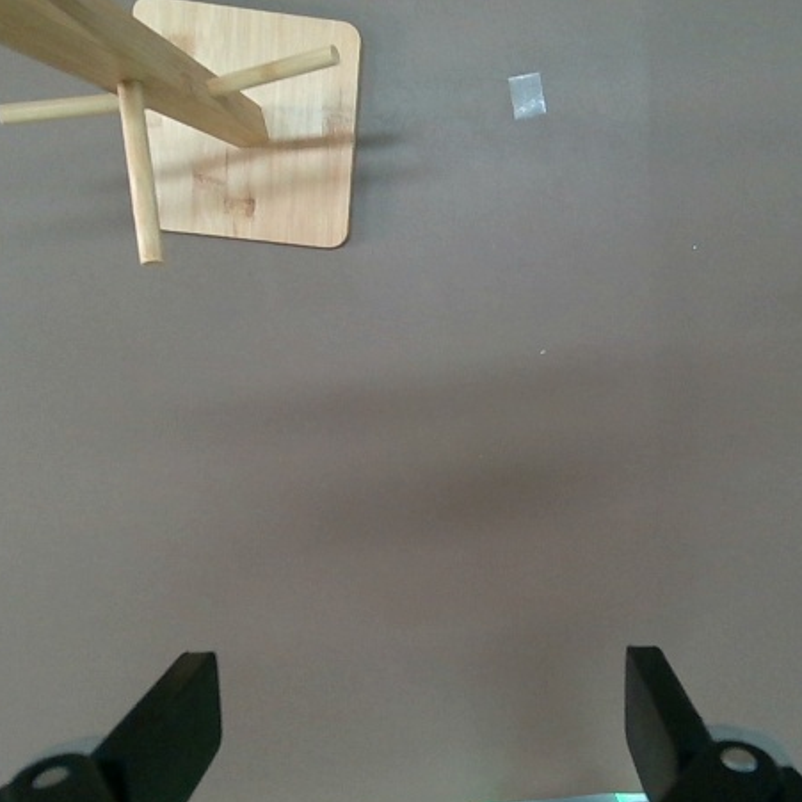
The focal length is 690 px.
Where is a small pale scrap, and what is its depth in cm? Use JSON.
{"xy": [529, 104], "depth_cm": 51.6}
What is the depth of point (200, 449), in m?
0.566
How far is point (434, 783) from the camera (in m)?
0.650
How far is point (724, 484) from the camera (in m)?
0.592
